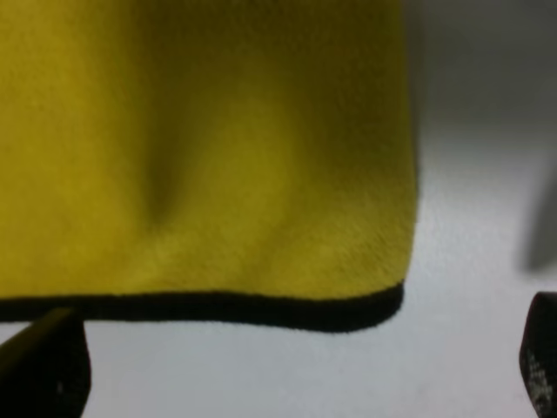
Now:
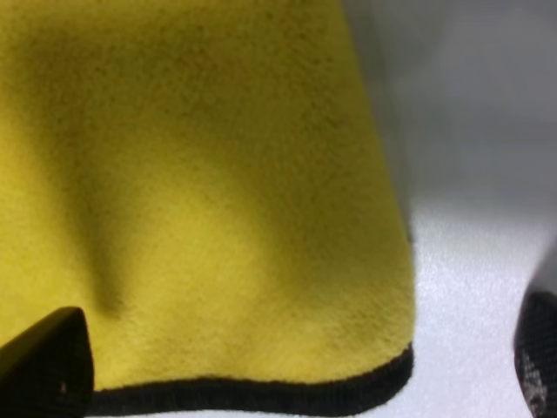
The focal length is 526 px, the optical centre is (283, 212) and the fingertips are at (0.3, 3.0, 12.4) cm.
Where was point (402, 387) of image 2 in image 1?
[391, 316]
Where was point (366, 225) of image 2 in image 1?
[385, 166]
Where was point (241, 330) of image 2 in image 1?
[259, 251]
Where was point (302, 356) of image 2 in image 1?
[312, 275]
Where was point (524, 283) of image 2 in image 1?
[516, 234]
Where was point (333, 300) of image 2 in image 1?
[347, 229]
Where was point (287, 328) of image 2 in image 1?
[303, 249]
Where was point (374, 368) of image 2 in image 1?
[372, 293]
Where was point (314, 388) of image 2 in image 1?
[318, 305]
